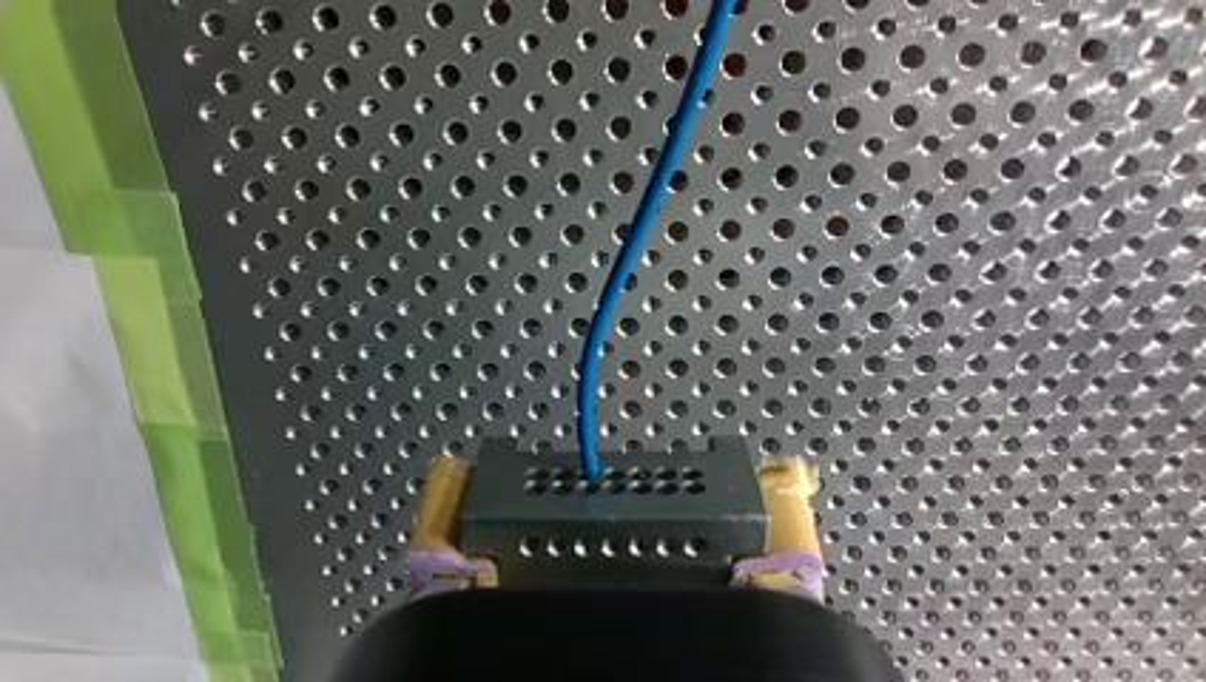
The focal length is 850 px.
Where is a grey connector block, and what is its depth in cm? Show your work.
Location: (655, 524)
Opposite edges: (465, 511), (766, 511)
Span in the image = 766 − 465 = 301 px
Physical span ≈ 3.9 cm
Distance = focal length × physical span ÷ span in the image = 850 × 3.9 ÷ 301 = 11.0 cm
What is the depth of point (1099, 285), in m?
0.330
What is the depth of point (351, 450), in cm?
38.5
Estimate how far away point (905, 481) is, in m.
0.383
